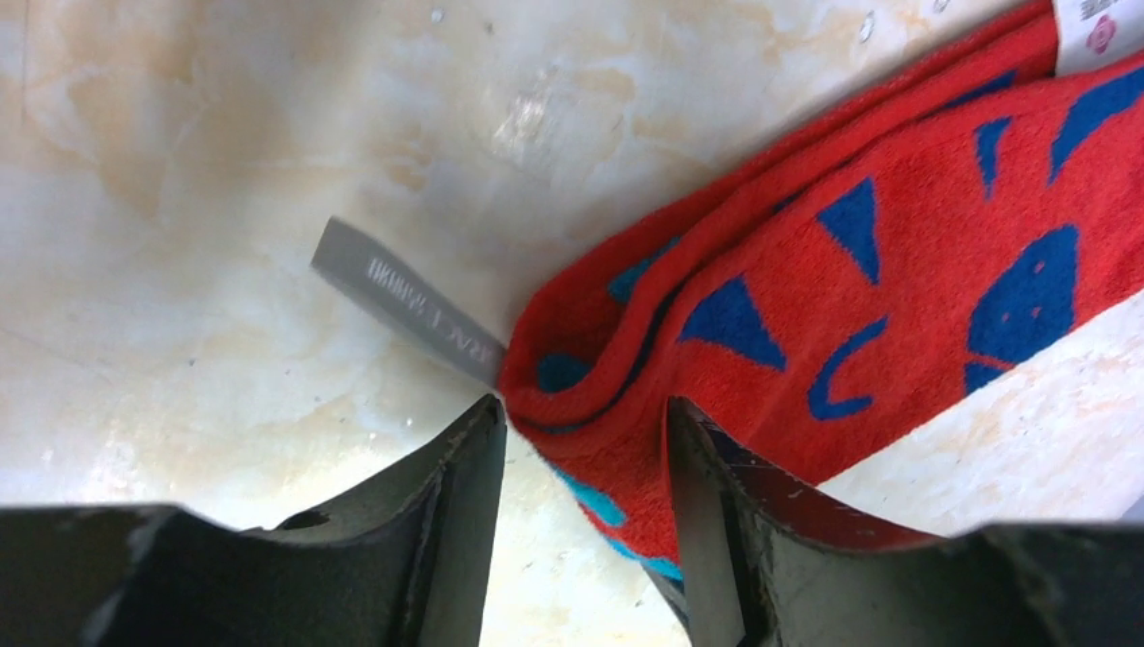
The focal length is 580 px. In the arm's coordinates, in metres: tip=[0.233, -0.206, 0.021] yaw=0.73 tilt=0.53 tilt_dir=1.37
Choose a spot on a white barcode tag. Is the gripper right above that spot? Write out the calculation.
White barcode tag: at (1106, 41)
Going straight down, the gripper lands at: (581, 399)
Offset right in the picture: about 0.158 m
Offset up in the picture: about 0.077 m
Picture right, in the arm's axes = (cos(yaw), sin(yaw)) = (cos(0.73), sin(0.73)) = (0.745, 0.667)
Picture up, in the arm's axes = (-sin(yaw), cos(yaw)) = (-0.667, 0.745)
Move = offset right * picture right + offset up * picture up = 0.158 * (0.745, 0.667) + 0.077 * (-0.667, 0.745) = (0.066, 0.163) m
Target = tip + move = (0.233, -0.206) + (0.066, 0.163) = (0.299, -0.043) m
Length of the move = sqrt(0.066^2 + 0.163^2) = 0.176 m
Lined up (within 0.02 m)? 0.176 >= 0.02, so no
